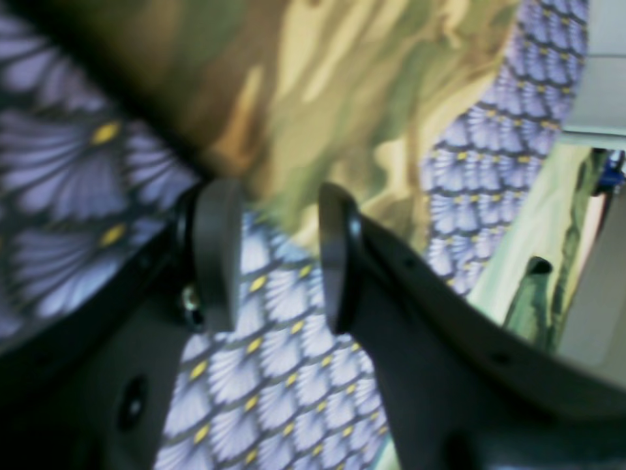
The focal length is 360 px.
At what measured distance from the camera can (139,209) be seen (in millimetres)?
98

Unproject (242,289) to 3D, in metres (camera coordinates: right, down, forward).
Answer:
(-0.027, 0.021, 0.136)

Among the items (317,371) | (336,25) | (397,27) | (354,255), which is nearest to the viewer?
(354,255)

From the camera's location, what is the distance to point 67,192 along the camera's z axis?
0.084m

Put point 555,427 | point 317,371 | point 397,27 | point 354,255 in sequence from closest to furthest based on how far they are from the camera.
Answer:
1. point 555,427
2. point 354,255
3. point 397,27
4. point 317,371

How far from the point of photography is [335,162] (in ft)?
0.469

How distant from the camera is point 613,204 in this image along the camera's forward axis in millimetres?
1242

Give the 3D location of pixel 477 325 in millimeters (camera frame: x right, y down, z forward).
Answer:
(28, 16, 65)

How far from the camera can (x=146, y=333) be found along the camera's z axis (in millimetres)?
70

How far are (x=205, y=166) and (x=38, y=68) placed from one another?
4.9cm

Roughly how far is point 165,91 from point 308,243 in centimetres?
8.3

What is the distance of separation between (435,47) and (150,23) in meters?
0.146

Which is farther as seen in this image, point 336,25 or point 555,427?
point 336,25

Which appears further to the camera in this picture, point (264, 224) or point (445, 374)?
point (264, 224)

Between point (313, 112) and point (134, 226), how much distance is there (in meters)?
0.077

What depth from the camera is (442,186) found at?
23.6 centimetres

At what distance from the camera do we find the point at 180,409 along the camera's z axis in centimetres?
12.7

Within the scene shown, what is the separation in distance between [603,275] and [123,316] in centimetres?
142.8

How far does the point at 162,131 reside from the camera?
0.323 feet

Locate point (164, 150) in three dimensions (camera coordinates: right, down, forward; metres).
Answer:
(-0.043, -0.024, 0.100)

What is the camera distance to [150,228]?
0.336 feet

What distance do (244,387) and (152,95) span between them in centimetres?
11.9

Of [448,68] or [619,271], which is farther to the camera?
[619,271]
